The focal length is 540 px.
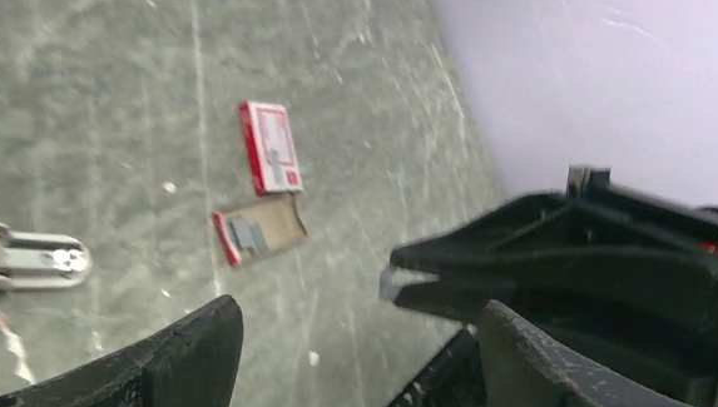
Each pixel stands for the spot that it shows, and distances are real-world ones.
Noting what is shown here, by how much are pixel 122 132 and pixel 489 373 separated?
0.285 meters

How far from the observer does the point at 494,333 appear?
123 mm

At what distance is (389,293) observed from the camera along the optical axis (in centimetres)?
22.4

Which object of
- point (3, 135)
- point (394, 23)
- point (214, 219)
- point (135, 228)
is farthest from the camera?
point (394, 23)

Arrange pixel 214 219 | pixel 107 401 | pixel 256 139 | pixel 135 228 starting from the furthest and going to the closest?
pixel 256 139
pixel 214 219
pixel 135 228
pixel 107 401

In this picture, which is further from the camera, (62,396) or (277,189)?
(277,189)

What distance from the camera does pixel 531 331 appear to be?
0.111 meters

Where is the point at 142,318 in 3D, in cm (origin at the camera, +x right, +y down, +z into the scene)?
(-12.4, 6.7, 31.1)

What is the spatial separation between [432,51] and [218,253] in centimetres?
43.8

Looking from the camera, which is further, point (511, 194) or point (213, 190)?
point (511, 194)

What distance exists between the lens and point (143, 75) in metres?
0.359

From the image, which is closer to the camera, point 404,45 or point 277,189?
point 277,189

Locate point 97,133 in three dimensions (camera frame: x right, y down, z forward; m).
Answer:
(-0.152, -0.040, 0.324)

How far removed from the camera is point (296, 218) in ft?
1.390

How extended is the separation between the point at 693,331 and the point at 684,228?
0.130ft

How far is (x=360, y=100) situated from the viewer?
0.539 metres

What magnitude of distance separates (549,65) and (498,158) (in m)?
0.145

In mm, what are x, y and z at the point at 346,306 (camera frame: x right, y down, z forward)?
(-10, 85, 442)

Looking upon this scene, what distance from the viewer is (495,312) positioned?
12.7 cm

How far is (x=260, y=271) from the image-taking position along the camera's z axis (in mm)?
385

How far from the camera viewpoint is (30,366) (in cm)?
26.3

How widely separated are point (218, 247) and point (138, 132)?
8.8 cm

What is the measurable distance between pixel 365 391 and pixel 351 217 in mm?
148
